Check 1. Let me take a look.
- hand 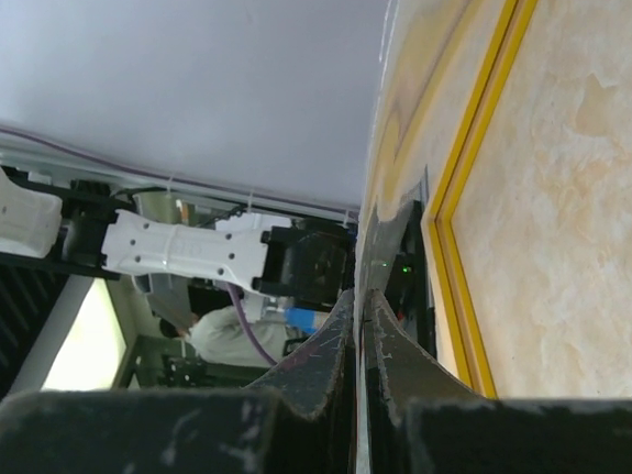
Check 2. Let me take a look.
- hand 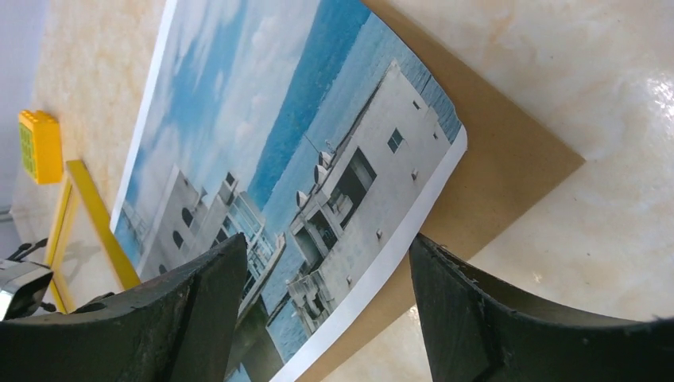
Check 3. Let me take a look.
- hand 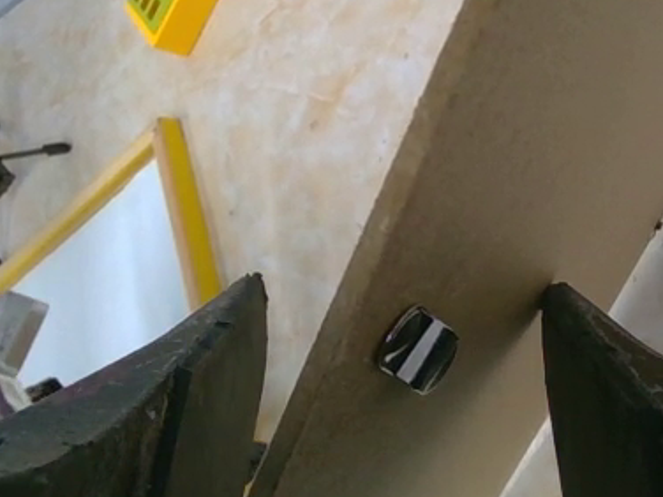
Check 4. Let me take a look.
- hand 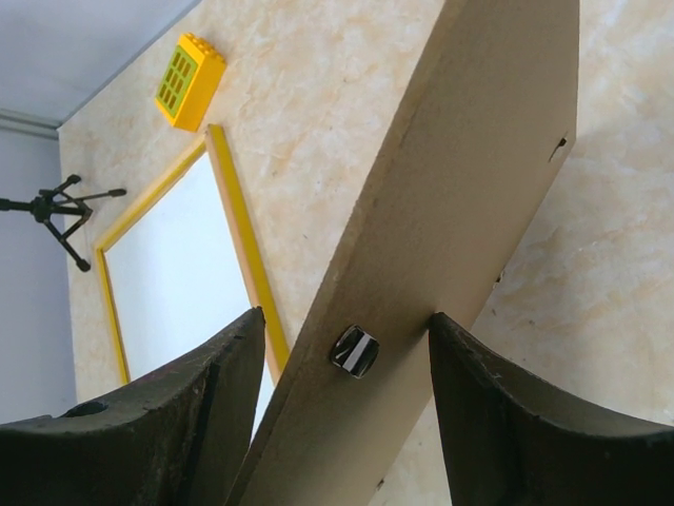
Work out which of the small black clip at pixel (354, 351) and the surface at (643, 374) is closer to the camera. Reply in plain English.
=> The small black clip at pixel (354, 351) is the nearer one.
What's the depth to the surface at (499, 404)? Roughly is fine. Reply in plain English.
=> I'd say 8 centimeters.
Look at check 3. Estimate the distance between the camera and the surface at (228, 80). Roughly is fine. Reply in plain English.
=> I'd estimate 58 centimeters.
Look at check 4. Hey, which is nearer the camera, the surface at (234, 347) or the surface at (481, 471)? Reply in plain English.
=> The surface at (481, 471).
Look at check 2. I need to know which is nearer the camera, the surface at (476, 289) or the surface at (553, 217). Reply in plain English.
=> Pretty sure it's the surface at (476, 289).
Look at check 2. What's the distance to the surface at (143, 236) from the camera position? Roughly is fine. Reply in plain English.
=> 40 centimeters.
